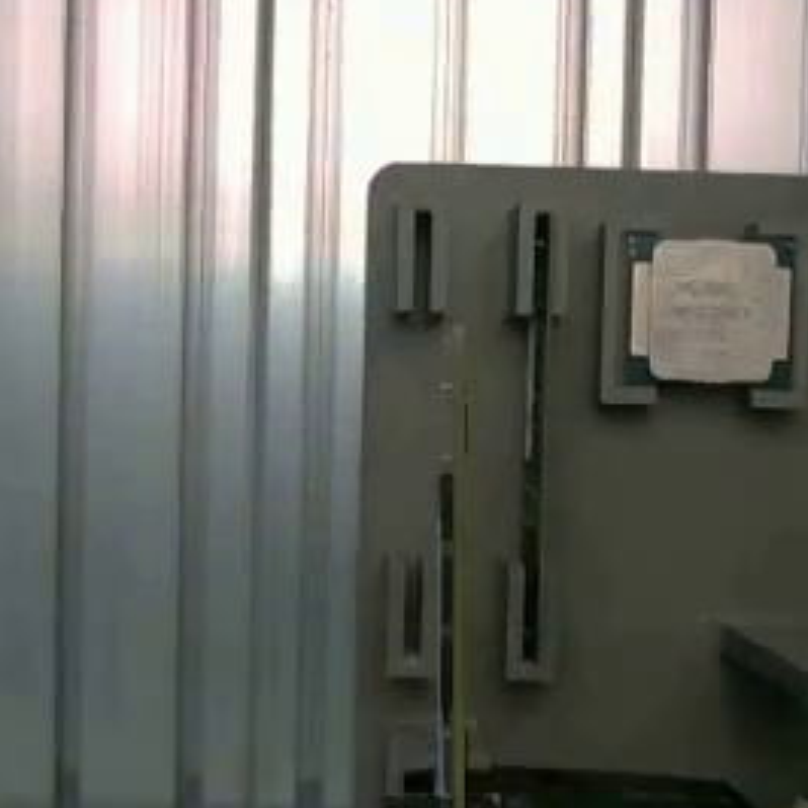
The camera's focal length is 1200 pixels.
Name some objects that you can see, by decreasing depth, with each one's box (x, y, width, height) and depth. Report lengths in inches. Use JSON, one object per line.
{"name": "gray plastic holder", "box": [386, 553, 51, 130], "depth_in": 14.6}
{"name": "gray plastic holder", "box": [392, 204, 58, 118], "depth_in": 14.4}
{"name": "gray plastic holder", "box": [504, 559, 52, 127], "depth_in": 14.2}
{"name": "gray plastic holder", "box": [510, 207, 58, 115], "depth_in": 14.1}

